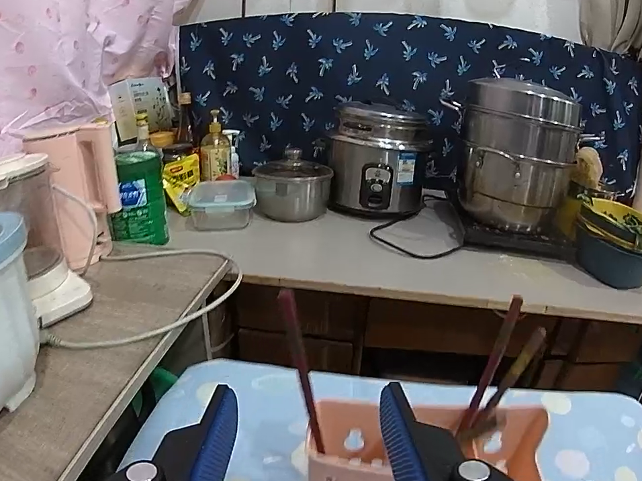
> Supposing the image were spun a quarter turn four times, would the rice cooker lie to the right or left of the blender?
Right.
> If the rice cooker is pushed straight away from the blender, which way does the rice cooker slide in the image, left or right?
Right.
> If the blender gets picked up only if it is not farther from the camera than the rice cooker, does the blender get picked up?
Yes.
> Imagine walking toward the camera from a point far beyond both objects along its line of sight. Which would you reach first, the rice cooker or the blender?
The rice cooker.
